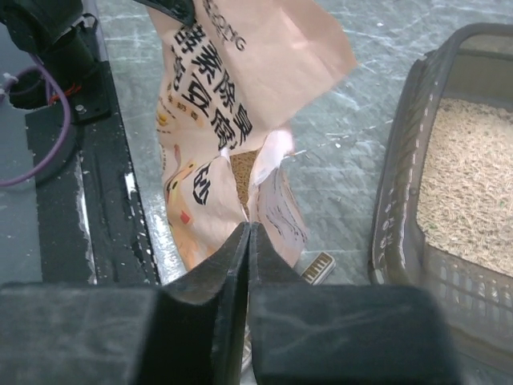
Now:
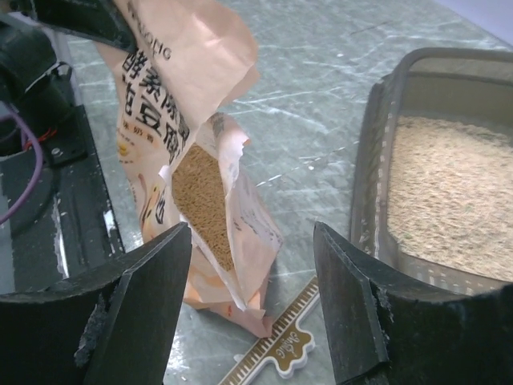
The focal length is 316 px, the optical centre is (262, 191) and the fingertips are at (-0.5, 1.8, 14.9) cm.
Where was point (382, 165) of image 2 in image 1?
[417, 151]
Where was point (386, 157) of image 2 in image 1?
[422, 142]
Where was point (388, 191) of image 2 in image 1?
[420, 178]
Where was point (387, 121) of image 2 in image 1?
[427, 103]
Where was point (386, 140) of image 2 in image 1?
[424, 124]
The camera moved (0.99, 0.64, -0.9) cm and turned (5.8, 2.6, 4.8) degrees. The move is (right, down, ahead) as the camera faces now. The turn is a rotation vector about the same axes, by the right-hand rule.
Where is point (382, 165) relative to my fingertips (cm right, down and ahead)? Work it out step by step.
In image 1: (417, 151)
Lens distortion: small
Corrected for the turn = (417, 151) rotated by (-5.8, -2.6, -4.8) degrees = (396, 172)
Shift in x = 396 − 382 = 14 px
Pixels from centre = 396 − 262 = 134 px
Depth = (focal length × move right − pixels from centre × move ahead) / shift = (316 × 0.99 − 134 × (-0.9)) / 14 = (312.84 − (-120.6)) / 14 = 433.44 / 14 = 31.0 cm
Right of the camera = (x − centre x) × depth / focal length = (382 − 262) × 31.0 / 316 = 11.8 cm
Down from the camera = (y − centre y) × depth / focal length = (165 − 191) × 31.0 / 316 = -2.6 cm
From the fingertips = (right, down, depth) − fingertips = (11.8, -2.6, 31.0) − (-0.5, 1.8, 14.9) = (12.3, -4.4, 16.1) cm
Between the fingers? no
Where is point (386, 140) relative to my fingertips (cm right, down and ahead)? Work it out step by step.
In image 1: (424, 124)
Lens distortion: small
Corrected for the turn = (424, 124) rotated by (-5.8, -2.6, -4.8) degrees = (399, 146)
Shift in x = 399 − 386 = 13 px
Pixels from centre = 399 − 262 = 137 px
Depth = (focal length × move right − pixels from centre × move ahead) / shift = (316 × 0.99 − 137 × (-0.9)) / 13 = (312.84 − (-123.3)) / 13 = 436.14 / 13 = 33.5 cm
Right of the camera = (x − centre x) × depth / focal length = (386 − 262) × 33.5 / 316 = 13.1 cm
Down from the camera = (y − centre y) × depth / focal length = (140 − 191) × 33.5 / 316 = -5.4 cm
From the fingertips = (right, down, depth) − fingertips = (13.1, -5.4, 33.5) − (-0.5, 1.8, 14.9) = (13.6, -7.2, 18.6) cm
Between the fingers? no
